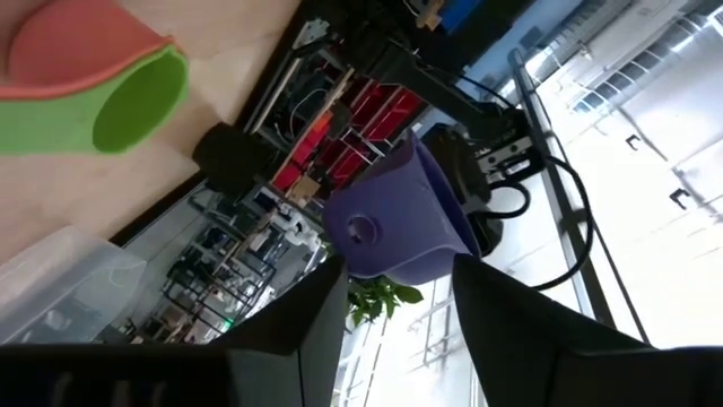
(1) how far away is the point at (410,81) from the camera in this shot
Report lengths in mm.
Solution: 533 mm
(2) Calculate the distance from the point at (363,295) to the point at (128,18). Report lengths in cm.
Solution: 44.6 cm
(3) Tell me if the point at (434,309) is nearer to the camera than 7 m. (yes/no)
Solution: yes
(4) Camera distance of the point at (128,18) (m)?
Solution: 0.204 m
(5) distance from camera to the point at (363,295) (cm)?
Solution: 55.5 cm
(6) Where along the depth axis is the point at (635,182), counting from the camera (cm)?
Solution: 279.3 cm
